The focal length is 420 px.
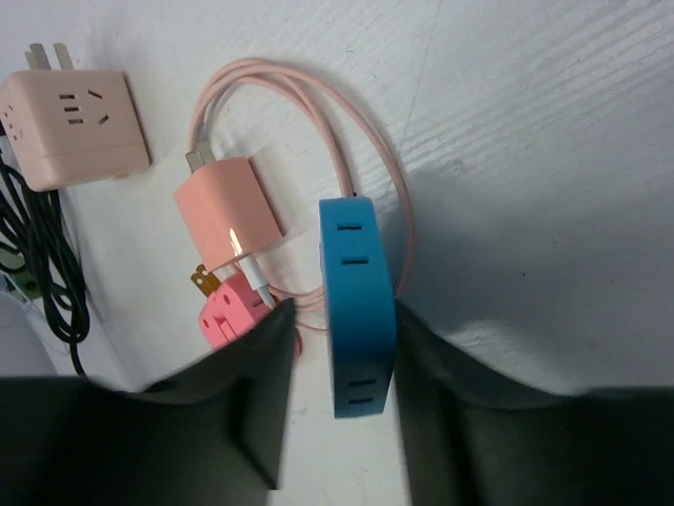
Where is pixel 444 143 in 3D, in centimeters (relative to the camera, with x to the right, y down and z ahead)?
(3.2, -3.7, 13.1)

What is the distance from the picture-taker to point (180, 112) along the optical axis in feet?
0.719

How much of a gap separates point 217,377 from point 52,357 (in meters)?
0.832

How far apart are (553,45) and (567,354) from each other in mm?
89

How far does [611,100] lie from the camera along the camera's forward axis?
0.329ft

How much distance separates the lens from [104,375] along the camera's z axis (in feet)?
1.670

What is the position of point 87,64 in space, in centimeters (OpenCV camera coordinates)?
(-17.0, -12.8, 27.0)

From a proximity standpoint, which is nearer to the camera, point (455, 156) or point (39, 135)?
point (455, 156)

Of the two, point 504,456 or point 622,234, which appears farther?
point 622,234

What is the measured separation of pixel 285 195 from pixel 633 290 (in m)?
0.134

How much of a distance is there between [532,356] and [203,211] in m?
0.144

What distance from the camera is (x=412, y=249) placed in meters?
0.150

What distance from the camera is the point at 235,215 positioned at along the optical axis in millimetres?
179

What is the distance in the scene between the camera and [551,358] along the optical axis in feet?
0.432

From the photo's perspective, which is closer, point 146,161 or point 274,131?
point 274,131

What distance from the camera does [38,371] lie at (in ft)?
2.415

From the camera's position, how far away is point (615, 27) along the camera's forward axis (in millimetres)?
95

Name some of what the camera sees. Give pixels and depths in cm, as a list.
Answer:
- peach charger (226, 216): 17.8 cm
- pink adapter (232, 311): 21.5 cm
- blue plug (353, 274): 10.7 cm
